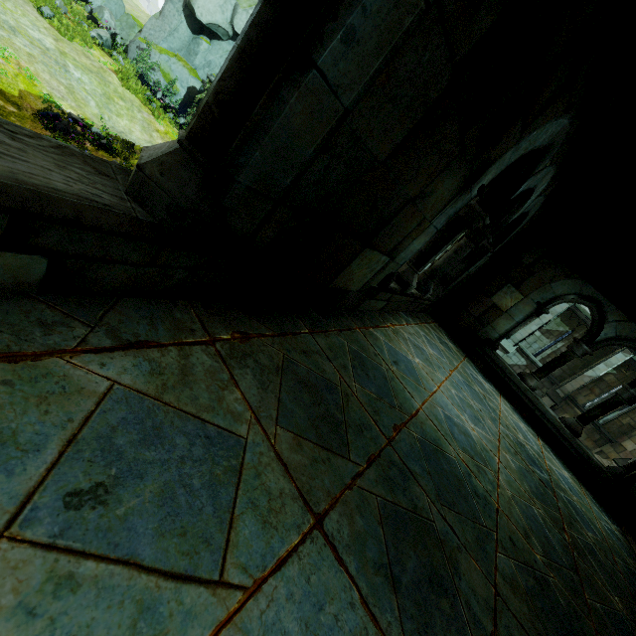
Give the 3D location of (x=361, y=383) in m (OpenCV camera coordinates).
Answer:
(0.30, 0.46, 2.23)

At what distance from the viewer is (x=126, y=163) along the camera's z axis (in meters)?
13.2

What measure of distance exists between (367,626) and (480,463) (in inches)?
83.7

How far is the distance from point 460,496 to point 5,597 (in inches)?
88.0

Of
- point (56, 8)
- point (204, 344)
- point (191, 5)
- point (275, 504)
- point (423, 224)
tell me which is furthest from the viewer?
point (191, 5)

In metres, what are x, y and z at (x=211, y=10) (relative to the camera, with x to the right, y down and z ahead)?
(-7.19, -20.70, 21.41)

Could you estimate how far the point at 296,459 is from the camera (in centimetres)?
133

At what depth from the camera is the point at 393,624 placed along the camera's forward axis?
1110mm

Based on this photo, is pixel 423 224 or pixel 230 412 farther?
pixel 423 224

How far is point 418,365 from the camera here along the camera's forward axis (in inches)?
138

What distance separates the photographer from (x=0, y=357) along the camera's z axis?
33.5 inches

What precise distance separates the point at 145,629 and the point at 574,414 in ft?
75.9

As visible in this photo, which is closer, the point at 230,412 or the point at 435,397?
the point at 230,412

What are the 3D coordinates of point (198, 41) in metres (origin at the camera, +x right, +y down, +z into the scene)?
(-8.66, -20.00, 22.98)

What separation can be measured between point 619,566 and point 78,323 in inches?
217

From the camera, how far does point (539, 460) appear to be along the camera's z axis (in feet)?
14.2

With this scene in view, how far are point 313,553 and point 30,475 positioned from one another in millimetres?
861

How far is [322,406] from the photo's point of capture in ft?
5.62

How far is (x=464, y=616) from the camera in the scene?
1.37 metres

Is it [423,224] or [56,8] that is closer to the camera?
[423,224]

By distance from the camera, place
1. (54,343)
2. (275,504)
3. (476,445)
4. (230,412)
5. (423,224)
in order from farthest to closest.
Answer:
1. (476,445)
2. (423,224)
3. (230,412)
4. (275,504)
5. (54,343)

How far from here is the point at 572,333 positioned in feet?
58.7

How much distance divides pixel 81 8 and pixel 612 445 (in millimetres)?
40862
